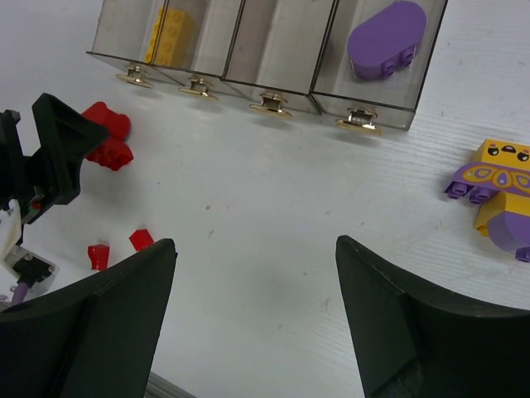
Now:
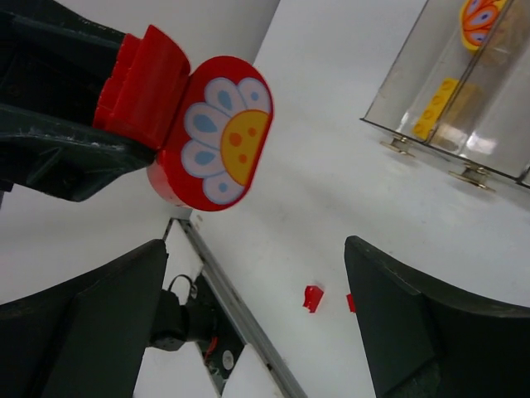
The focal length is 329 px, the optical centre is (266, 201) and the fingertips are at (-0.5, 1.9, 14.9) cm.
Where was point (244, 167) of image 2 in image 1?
out of view
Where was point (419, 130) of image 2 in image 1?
[148, 58]
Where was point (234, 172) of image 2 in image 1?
out of view
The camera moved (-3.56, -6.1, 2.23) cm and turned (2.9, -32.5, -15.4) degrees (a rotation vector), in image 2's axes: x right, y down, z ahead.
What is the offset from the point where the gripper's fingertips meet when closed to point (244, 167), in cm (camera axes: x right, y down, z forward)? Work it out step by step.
In image 1: out of view, so can't triangulate
Depth ≈ 13.8 cm
Right of the camera = (x − centre x) × depth / focal length = (244 − 266) × 13.8 / 329 = -0.9 cm
Down from the camera = (y − centre y) × depth / focal length = (167 − 201) × 13.8 / 329 = -1.4 cm
From the fingertips = (right, down, depth) − fingertips = (-0.9, -1.4, 13.8) − (-0.5, 1.9, 14.9) = (-0.4, -3.3, -1.1) cm
If I closed now, would that point be between the fingertips? no
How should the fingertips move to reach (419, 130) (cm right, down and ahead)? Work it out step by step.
In image 1: (148, 58)
Lens distortion: small
Corrected for the turn = (148, 58) rotated by (-2.9, 32.5, 15.4) degrees = (378, 78)
Disparity in y = 78 − 130 = -52 px
Pixels from centre = 78 − 201 = -123 px
Depth = (focal length × move down − pixels from centre × move ahead) / disparity = (329 × (-6.1) − (-123) × 2.23) / (-52) = (-2006.9 − (-274.29)) / (-52) = -1732.61 / (-52) = 33.3 cm
Right of the camera = (x − centre x) × depth / focal length = (419 − 266) × 33.3 / 329 = 15.5 cm
Down from the camera = (y − centre y) × depth / focal length = (130 − 201) × 33.3 / 329 = -7.2 cm
From the fingertips = (right, down, depth) − fingertips = (15.5, -7.2, 33.3) − (-0.5, 1.9, 14.9) = (16.0, -9.1, 18.4) cm
If I closed now, would that point be between the fingertips? no
